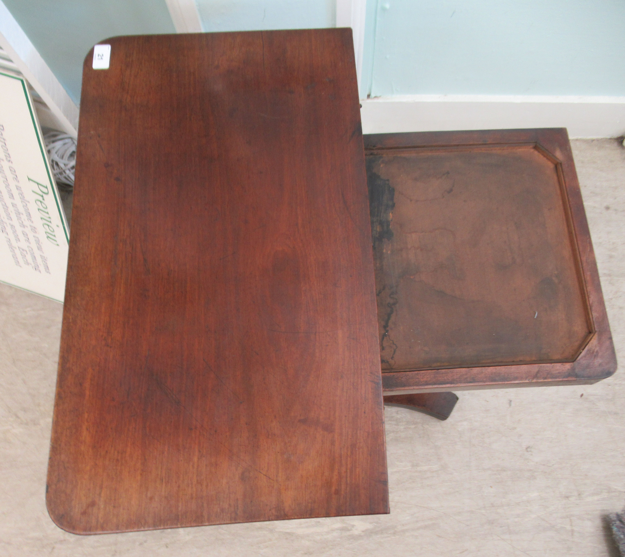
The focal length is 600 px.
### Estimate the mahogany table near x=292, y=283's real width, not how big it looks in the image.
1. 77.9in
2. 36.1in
2.

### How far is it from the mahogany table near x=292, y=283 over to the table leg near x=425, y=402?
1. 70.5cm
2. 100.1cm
1.

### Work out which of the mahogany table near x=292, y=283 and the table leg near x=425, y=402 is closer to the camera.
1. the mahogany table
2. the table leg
1.

